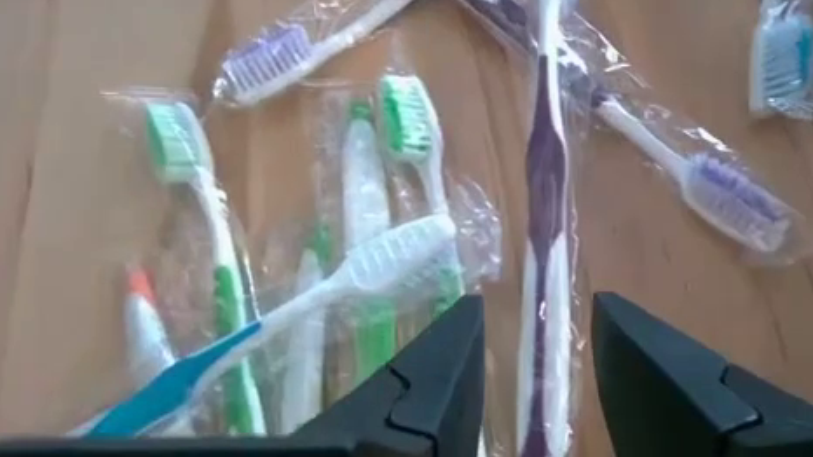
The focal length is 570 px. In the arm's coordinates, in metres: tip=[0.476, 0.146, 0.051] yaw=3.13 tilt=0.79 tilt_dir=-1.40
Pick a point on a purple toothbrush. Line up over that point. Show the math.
Purple toothbrush: pixel (545, 164)
Spot straight below the gripper: (564, 352)
Error right in the image ≈ -0.003 m
Error up in the image ≈ 0.056 m
Image right, in the arm's axes = (cos(yaw), sin(yaw)) = (cos(3.13), sin(3.13)) = (-1.000, 0.012)
Image up, in the arm's axes = (-sin(yaw), cos(yaw)) = (-0.012, -1.000)
Move = error right · image right + error up · image up = -0.003 · (-1.000, 0.012) + 0.056 · (-0.012, -1.000) = (0.002, -0.056) m
New position = tip + move = (0.476, 0.146) + (0.002, -0.056) = (0.478, 0.090) m
Distance to move = √(0.002² + (-0.056)²) = 0.056 m
Lined up before the move (within 0.02 m)? 0.056 ≥ 0.02, so no
